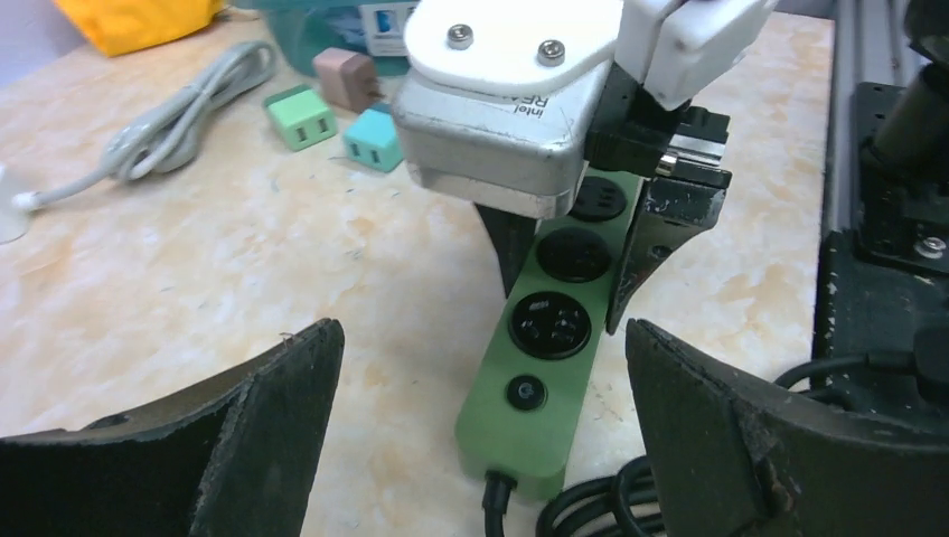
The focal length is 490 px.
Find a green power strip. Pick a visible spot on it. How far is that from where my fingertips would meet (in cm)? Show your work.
Where the fingertips would meet: pixel (482, 331), depth ≈ 14.9 cm
Green power strip: pixel (515, 427), depth ≈ 19.2 cm
Forward = object depth − fingertip depth = 19.2 − 14.9 = 4.3 cm
Right of the fingertips ≈ 1.3 cm
Down from the fingertips ≈ 4.4 cm
Straight-line distance = √(forward² + right² + down²) = √(4.3² + 1.3² + 4.4²) = 6.3 cm
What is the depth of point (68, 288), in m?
0.30
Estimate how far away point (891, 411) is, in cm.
23.5
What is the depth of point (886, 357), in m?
0.25
